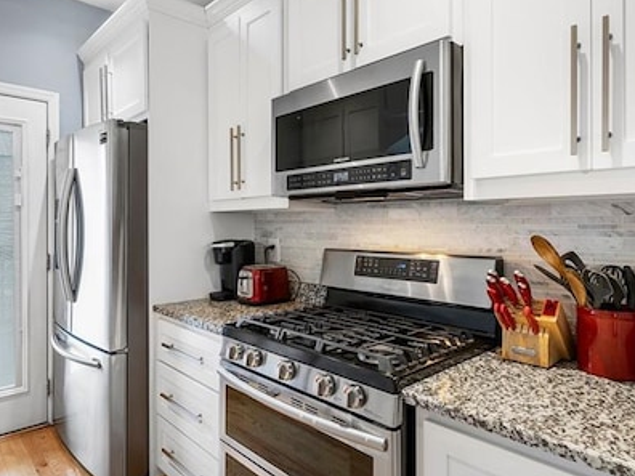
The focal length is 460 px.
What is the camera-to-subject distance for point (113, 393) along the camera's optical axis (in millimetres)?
2130

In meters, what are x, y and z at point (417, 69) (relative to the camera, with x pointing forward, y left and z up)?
(1.40, -0.29, 0.51)

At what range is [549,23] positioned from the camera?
1235 mm

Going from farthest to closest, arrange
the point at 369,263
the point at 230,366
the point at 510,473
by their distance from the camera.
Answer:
1. the point at 369,263
2. the point at 230,366
3. the point at 510,473

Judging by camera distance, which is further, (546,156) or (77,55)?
(77,55)

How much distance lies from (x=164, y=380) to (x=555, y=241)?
1765mm

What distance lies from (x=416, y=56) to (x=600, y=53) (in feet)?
1.59

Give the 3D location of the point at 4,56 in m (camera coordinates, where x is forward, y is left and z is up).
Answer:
(2.56, 1.88, 1.09)

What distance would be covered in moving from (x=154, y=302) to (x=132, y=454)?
0.74 metres

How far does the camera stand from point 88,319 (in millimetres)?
2243

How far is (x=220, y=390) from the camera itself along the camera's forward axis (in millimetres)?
1731

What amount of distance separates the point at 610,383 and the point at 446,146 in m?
0.75

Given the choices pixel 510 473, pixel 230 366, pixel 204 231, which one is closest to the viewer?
pixel 510 473

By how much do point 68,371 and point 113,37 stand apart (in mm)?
1897

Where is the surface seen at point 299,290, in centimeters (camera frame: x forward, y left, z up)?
(242, 11, -28)

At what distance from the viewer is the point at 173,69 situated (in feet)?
7.49

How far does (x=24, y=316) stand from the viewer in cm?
272

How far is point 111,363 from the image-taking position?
6.95 feet

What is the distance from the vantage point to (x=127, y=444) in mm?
2159

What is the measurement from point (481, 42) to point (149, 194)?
1599 millimetres

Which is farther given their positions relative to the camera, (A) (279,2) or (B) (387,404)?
(A) (279,2)

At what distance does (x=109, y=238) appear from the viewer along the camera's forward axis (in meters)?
2.10

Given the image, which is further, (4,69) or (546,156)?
(4,69)
